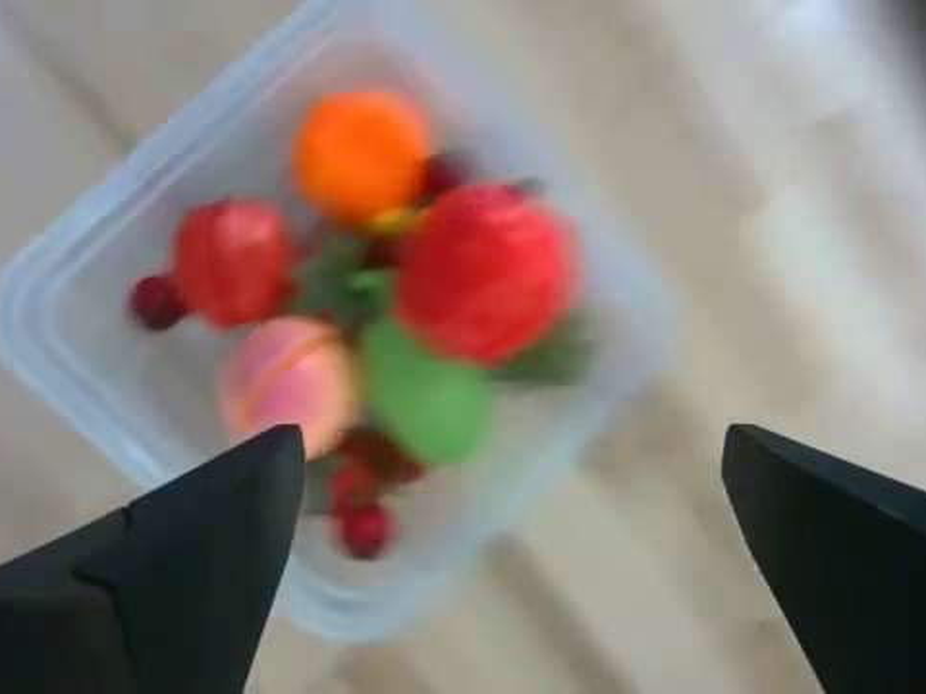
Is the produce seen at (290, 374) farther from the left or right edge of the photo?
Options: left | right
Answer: right
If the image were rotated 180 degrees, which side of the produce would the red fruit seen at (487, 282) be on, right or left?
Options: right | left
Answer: left
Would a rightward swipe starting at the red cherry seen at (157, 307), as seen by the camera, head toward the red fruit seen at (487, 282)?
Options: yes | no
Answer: yes
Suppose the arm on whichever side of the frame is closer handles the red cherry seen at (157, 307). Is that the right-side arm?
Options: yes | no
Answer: no
